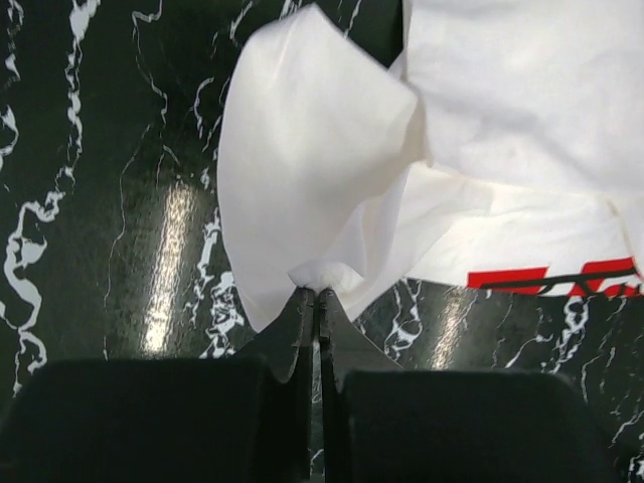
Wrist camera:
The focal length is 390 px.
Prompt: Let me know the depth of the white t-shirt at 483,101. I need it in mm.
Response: Somewhere near 275 mm.

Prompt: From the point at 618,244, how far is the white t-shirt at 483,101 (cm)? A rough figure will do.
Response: I'd say 17 cm.

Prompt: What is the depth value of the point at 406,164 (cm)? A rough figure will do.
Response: About 27 cm.

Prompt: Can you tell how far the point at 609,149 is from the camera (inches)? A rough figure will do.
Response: Roughly 12 in.

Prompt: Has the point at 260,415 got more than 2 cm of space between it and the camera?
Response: Yes

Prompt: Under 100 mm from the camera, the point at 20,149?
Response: No

